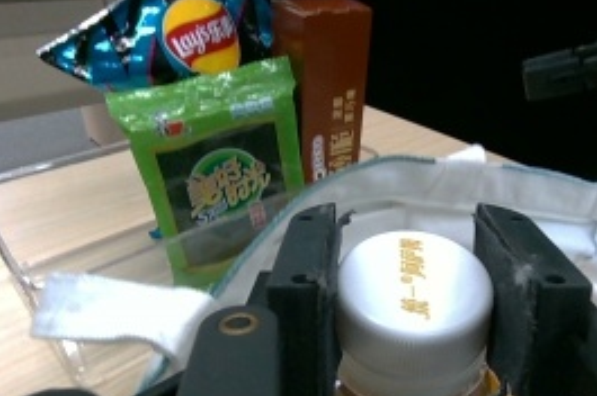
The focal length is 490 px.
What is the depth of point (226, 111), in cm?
30.8
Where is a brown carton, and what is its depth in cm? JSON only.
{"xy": [318, 23], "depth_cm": 31.1}
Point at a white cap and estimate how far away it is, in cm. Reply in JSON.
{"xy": [415, 286], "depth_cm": 9.1}
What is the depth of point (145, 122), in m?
0.291
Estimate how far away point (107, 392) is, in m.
0.287
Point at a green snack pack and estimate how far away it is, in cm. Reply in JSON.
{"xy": [210, 124], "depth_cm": 30.7}
